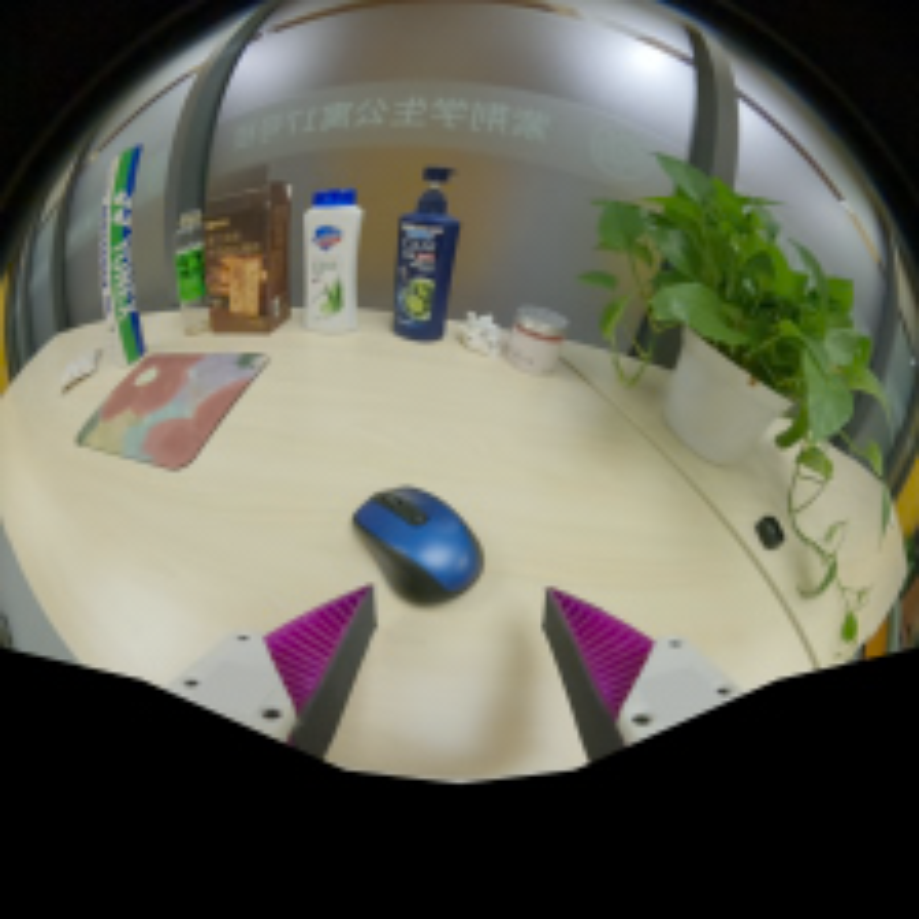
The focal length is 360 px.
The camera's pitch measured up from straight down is 47 deg.
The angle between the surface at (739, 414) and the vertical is 9 deg.
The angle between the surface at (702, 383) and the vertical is 12 deg.
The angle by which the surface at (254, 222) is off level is 89 deg.
